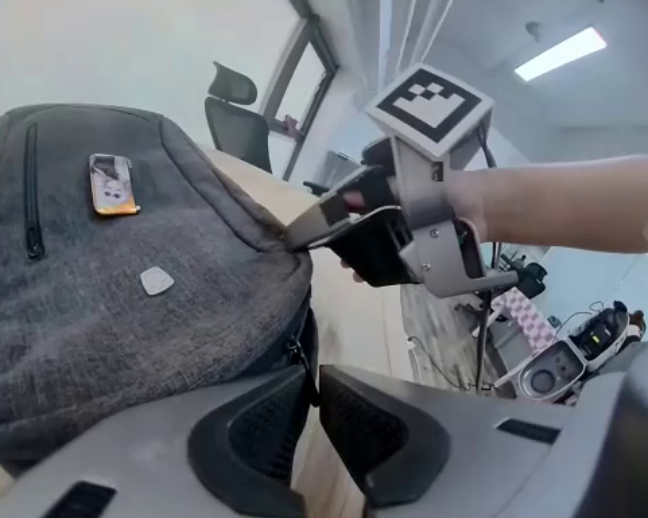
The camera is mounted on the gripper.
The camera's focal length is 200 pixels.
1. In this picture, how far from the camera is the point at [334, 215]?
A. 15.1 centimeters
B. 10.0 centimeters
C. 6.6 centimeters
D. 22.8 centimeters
A
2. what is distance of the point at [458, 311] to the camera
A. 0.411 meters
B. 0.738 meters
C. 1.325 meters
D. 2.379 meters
D
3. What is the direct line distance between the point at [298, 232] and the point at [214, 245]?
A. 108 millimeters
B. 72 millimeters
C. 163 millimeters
B
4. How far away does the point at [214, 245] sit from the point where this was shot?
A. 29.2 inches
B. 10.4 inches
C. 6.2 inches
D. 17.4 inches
C
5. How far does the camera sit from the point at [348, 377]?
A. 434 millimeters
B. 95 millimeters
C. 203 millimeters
B
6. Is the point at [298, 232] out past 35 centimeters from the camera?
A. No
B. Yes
A
